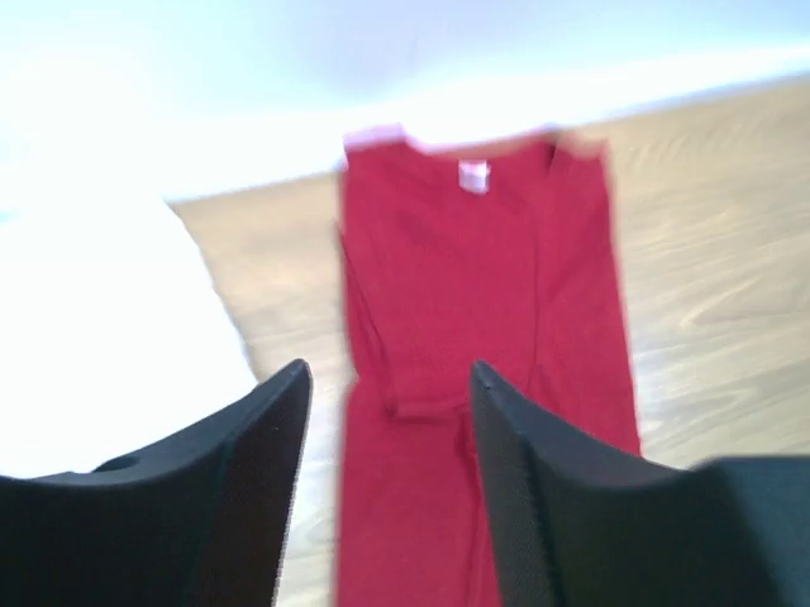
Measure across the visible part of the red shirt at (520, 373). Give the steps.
Real size ≈ 23.9 cm
Endpoints: (357, 373), (629, 373)
Apparent size = 629 - 357 = 272 px
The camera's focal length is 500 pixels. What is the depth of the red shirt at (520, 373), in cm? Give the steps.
Distance = focal length * real size / apparent size = 500 * 23.9 / 272 = 43.9 cm
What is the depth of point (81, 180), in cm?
44.4
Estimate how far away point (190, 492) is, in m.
0.071
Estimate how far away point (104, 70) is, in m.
0.348
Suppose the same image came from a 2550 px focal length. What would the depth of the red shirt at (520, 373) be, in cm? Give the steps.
Distance = focal length * real size / apparent size = 2550 * 23.9 / 272 = 224.1 cm
